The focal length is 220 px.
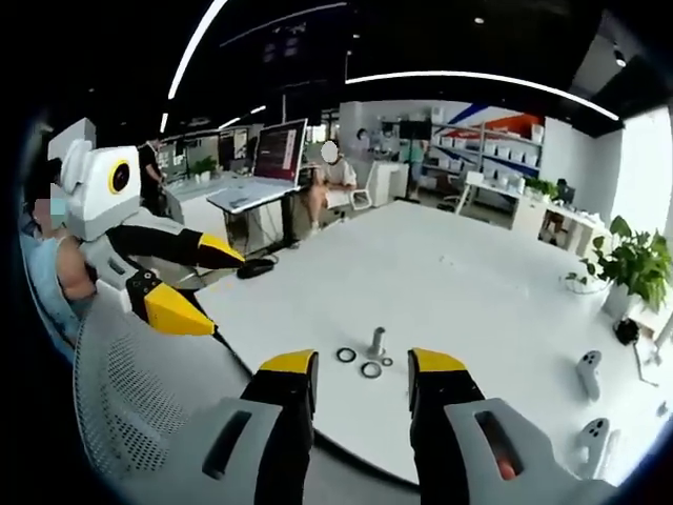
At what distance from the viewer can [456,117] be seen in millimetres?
4229

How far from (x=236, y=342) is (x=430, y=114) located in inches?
233.55

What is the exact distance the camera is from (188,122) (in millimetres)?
3288

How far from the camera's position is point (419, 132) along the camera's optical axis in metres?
3.612

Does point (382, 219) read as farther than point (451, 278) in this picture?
Yes

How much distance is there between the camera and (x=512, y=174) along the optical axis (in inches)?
145.05

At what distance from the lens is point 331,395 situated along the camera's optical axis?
0.957 feet

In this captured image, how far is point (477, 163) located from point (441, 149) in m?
1.008

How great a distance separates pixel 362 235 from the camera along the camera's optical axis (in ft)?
2.706

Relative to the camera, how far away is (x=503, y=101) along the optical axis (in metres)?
3.290

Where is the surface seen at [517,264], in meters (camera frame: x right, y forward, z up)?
(0.602, 0.651, -0.044)

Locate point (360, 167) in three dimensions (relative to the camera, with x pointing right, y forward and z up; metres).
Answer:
(0.091, 2.720, 1.091)

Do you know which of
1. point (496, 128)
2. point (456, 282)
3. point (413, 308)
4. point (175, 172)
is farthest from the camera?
point (496, 128)

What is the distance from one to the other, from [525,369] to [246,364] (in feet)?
1.730

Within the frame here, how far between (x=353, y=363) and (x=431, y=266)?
0.398 metres

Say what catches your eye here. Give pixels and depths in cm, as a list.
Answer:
- white table [463, 284]: 55.1 cm

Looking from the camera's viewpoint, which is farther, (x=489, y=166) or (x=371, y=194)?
(x=489, y=166)

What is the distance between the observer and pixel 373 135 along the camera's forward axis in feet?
17.269
